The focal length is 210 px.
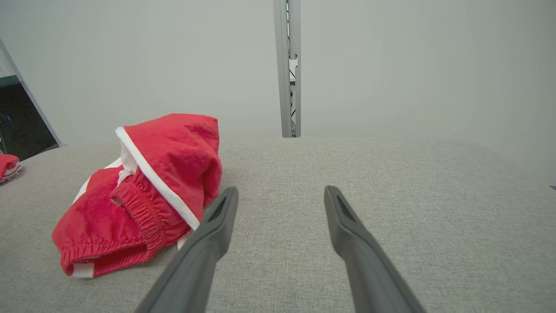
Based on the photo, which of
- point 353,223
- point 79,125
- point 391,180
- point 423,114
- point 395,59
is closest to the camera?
point 353,223

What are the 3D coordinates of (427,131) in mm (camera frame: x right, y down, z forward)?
(488, -136, 687)

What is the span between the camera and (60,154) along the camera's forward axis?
1.533 ft

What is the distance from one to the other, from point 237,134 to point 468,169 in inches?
25.39

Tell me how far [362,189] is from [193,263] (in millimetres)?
253

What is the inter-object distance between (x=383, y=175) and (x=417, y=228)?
0.100m

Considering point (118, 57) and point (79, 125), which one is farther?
point (79, 125)

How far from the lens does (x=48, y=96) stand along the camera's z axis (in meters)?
0.775

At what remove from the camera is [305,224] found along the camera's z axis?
0.760 feet

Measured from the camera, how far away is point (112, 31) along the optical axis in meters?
0.636

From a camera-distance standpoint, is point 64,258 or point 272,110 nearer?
point 64,258

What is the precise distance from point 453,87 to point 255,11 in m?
0.609

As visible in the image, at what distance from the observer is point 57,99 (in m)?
0.778

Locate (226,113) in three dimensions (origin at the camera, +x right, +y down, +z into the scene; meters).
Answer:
(-0.178, -0.207, 0.737)

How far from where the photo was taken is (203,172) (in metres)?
0.225

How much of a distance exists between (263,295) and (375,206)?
0.160m

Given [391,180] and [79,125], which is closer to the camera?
[391,180]

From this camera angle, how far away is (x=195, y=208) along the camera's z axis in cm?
20.4

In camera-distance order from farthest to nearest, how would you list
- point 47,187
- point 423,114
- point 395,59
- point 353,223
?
1. point 423,114
2. point 395,59
3. point 47,187
4. point 353,223

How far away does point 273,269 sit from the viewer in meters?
0.192

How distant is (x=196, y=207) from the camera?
0.206 metres

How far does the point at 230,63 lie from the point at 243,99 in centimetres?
11.0

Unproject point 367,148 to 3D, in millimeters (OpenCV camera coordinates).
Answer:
(166, -46, 393)
